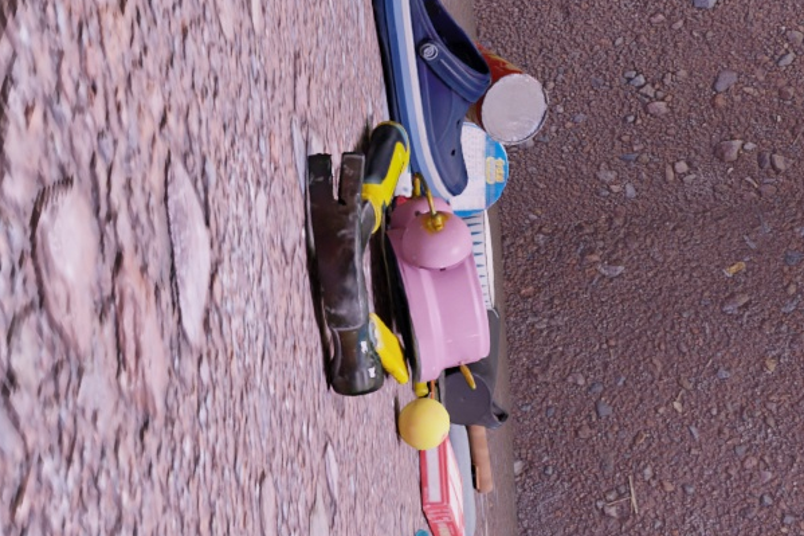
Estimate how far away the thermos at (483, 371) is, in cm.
135.0
